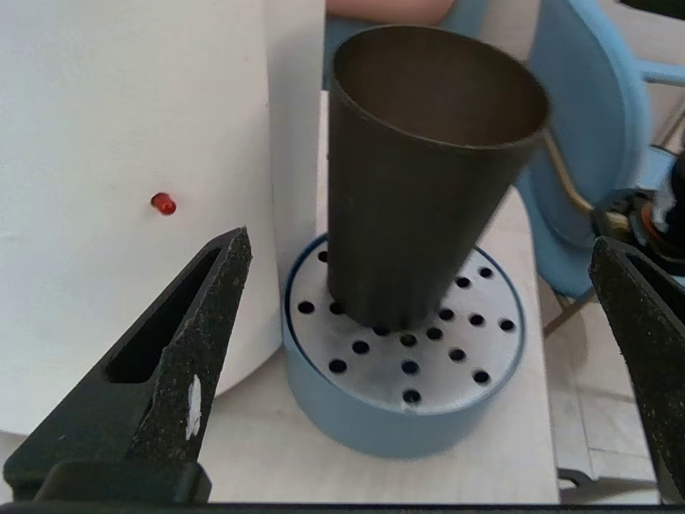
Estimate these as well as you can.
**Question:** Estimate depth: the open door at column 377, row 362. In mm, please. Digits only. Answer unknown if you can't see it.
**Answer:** unknown

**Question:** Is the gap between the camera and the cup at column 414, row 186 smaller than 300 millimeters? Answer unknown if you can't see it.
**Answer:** yes

